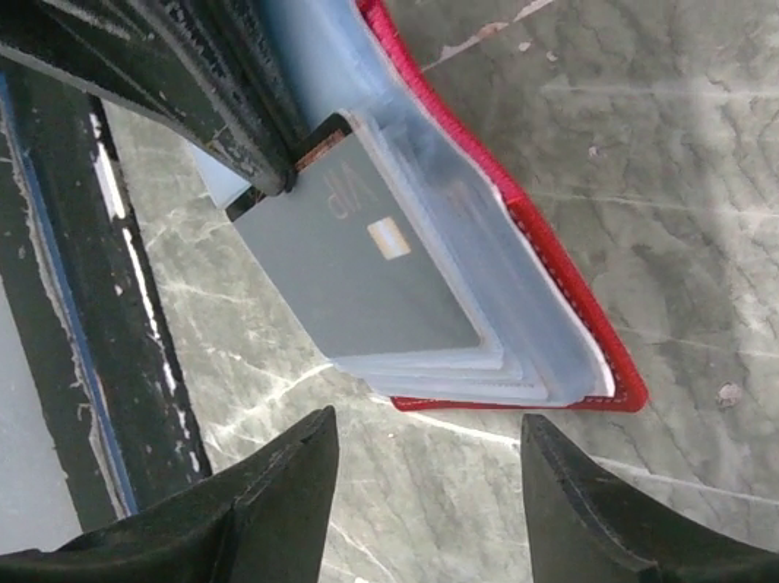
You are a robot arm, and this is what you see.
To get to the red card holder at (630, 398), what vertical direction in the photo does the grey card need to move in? down
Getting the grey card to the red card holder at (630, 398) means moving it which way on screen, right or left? right
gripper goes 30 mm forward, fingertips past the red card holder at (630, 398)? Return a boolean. true
